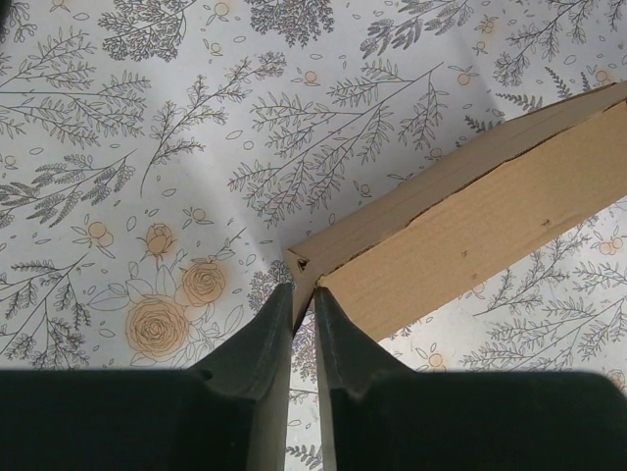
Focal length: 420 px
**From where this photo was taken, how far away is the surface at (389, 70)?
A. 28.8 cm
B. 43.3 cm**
A

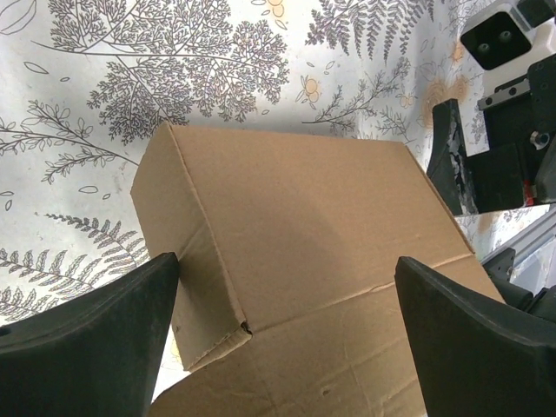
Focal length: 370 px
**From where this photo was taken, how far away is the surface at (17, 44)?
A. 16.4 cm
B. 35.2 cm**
A

